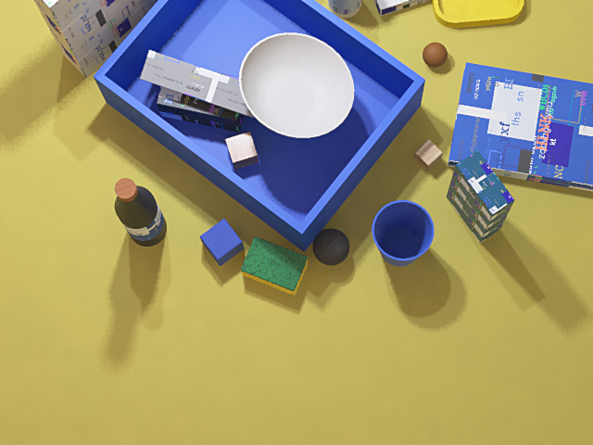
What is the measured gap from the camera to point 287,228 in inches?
79.54

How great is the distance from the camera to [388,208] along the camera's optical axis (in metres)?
2.011

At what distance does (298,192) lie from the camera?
6.945ft

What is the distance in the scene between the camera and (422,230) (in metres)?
2.052

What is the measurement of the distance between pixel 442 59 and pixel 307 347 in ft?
1.634

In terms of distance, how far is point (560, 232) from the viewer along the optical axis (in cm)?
209.2

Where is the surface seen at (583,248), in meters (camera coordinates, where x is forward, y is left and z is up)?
(2.085, -0.440, -0.041)

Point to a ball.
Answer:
(331, 247)

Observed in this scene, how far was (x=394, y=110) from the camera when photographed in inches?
79.60

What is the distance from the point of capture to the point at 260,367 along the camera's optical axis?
2055mm

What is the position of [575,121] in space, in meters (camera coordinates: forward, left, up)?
(2.102, -0.432, 0.156)

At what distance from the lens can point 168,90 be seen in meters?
2.099

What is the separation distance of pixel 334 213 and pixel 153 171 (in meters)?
0.292

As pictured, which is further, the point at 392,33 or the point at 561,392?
the point at 392,33

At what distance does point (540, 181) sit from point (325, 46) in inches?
15.49

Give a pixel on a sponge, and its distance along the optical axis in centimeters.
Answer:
(274, 265), 205.3 centimeters

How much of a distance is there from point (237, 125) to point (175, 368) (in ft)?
1.266
